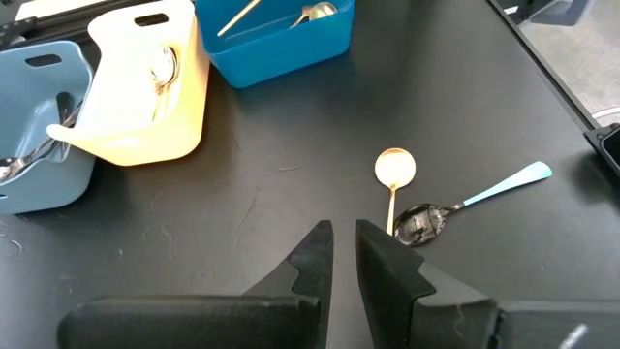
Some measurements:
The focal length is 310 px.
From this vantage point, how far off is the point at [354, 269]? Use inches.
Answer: 11.3 inches.
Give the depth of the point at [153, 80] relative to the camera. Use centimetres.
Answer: 42.6 centimetres.
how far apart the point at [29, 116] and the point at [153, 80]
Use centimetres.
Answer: 18.6 centimetres.
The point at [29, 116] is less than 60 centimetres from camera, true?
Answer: Yes.
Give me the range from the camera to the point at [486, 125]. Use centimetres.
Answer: 33.5 centimetres.
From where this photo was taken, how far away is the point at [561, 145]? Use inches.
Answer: 12.3 inches.
